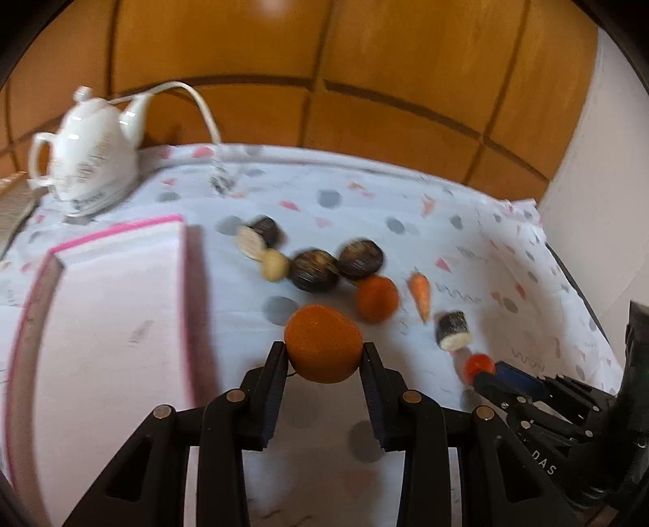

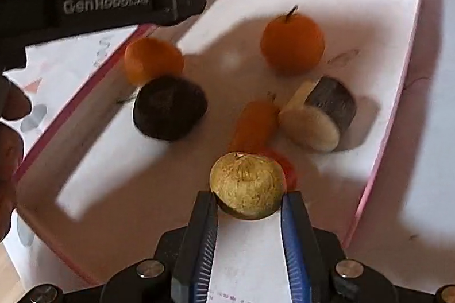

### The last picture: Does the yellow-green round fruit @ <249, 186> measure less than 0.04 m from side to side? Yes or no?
Yes

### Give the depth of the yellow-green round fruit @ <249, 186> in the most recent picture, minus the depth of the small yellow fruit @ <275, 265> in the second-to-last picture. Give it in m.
-0.092

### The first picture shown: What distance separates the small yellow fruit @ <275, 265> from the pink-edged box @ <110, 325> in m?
0.158

